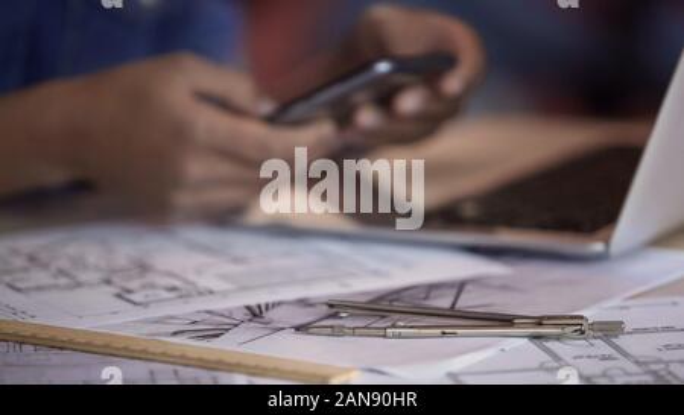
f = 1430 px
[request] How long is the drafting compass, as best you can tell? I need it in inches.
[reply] Roughly 5.9 in at its longest.
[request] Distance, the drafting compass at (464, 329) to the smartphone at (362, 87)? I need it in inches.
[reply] I get 9.3 in.
